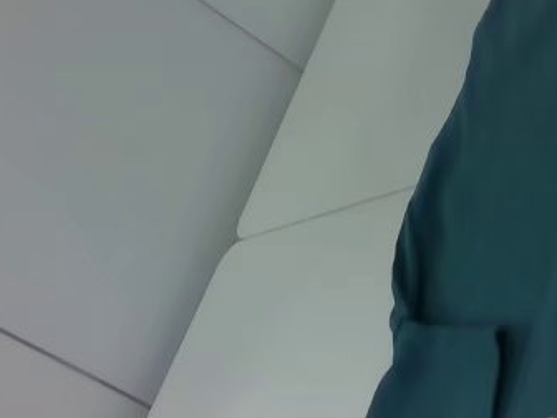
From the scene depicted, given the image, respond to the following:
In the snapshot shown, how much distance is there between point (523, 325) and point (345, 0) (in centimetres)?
61.4

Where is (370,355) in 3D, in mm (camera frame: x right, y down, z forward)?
(58, 93, 640)

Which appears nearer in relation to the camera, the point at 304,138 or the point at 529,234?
the point at 529,234

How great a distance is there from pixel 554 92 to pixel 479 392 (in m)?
0.20

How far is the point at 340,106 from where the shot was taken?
36.01 inches

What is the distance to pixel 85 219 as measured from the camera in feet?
3.18

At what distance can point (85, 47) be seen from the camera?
98.6 cm

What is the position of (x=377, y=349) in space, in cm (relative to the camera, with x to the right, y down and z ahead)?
(6.2, 8.9, 63.9)

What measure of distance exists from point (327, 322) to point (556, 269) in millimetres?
226

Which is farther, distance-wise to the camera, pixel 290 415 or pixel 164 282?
pixel 164 282

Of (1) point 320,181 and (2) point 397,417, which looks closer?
(2) point 397,417

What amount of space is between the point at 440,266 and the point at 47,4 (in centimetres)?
53.4

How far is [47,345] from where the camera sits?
0.94m

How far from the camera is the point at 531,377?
49.9cm

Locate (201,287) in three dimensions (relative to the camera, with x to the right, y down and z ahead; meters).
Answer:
(-0.078, 0.080, 1.017)

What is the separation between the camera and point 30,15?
3.164 ft

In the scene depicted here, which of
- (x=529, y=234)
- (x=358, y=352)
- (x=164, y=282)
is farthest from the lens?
(x=164, y=282)

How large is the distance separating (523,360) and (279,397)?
249mm

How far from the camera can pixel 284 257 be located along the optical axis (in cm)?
83.9

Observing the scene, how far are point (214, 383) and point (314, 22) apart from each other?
460 millimetres

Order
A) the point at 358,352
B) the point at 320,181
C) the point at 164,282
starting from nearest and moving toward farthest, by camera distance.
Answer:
1. the point at 358,352
2. the point at 320,181
3. the point at 164,282

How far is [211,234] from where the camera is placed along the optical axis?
102.5 cm

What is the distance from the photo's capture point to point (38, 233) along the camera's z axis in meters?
0.95
